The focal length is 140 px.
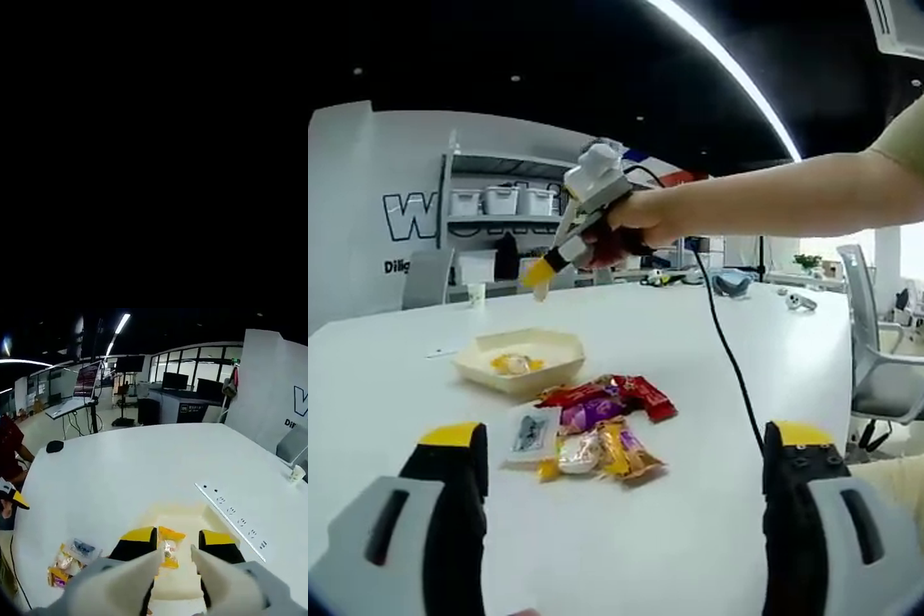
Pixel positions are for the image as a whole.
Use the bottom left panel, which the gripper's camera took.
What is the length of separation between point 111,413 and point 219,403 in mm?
2801

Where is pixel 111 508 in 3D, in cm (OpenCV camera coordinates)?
(-9.8, 10.3, 28.4)

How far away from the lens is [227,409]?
7.070 feet

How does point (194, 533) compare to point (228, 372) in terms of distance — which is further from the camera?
point (228, 372)

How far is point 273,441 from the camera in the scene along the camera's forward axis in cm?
158.4

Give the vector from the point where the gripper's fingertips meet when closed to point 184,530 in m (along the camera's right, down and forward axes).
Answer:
(0.026, 0.075, 0.120)

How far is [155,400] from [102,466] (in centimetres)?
237.7

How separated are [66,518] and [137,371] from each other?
2555 millimetres

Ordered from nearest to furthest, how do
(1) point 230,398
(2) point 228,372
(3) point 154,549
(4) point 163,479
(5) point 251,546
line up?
1. (3) point 154,549
2. (5) point 251,546
3. (4) point 163,479
4. (1) point 230,398
5. (2) point 228,372

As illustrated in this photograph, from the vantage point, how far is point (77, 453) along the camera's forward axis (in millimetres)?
462

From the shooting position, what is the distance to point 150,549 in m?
0.07

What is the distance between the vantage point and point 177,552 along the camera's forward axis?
0.20 metres

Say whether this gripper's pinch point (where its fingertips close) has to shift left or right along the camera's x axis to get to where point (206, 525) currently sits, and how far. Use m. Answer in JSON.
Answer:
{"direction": "right", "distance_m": 0.076}

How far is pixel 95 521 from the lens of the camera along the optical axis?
252mm

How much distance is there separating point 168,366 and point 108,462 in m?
5.41

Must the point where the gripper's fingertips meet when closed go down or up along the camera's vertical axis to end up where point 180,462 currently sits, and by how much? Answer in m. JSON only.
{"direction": "up", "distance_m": 0.059}

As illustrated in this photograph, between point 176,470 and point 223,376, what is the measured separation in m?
3.56

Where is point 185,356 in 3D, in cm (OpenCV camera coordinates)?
(87.1, -364.0, 350.1)

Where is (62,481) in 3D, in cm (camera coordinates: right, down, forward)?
(-28.0, 5.3, 33.8)

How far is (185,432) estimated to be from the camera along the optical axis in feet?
2.17

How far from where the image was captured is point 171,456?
469mm

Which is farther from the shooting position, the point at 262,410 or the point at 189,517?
the point at 262,410

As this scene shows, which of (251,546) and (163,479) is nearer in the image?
(251,546)

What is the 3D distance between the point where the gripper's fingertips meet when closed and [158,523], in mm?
144

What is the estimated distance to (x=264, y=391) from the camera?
4.740ft

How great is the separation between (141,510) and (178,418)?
198.2 cm

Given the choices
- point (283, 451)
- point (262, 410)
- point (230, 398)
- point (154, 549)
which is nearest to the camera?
point (154, 549)
